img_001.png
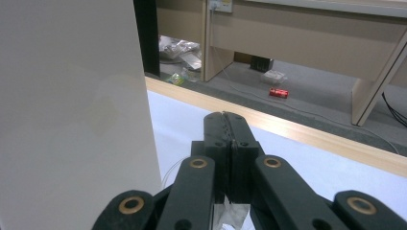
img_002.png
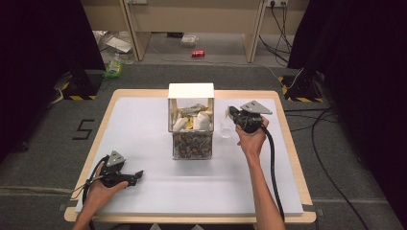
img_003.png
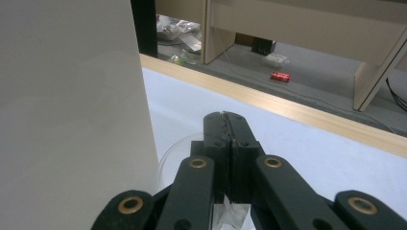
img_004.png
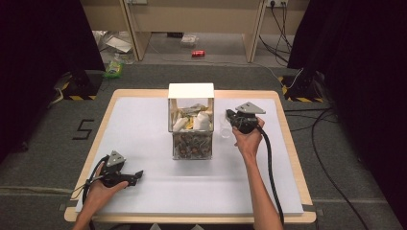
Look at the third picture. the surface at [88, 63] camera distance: 0.090 meters.
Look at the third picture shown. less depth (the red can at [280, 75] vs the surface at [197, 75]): The surface at [197, 75].
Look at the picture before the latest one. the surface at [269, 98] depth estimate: 0.374 meters.
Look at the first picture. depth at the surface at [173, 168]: 0.269 meters.
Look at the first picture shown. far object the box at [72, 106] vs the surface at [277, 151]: The surface at [277, 151].
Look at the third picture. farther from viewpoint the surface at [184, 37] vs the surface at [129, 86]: The surface at [184, 37].
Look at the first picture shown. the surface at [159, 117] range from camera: 0.358 meters.
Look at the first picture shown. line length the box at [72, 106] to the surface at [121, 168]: 0.060 meters.
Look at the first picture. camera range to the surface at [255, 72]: 1.976 meters.
